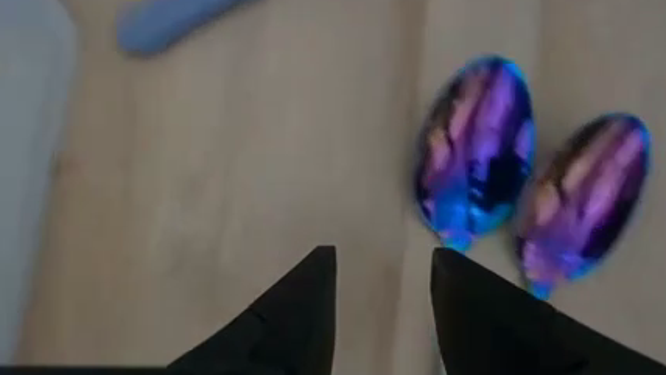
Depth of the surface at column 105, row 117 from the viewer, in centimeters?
17.7 centimeters
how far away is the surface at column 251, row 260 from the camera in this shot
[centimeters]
17.7 centimeters
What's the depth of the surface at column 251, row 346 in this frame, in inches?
2.5 inches
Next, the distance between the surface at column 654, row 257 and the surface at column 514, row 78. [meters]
0.097 meters
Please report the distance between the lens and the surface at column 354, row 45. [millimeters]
189 millimeters
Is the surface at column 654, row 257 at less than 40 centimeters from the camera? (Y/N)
Y
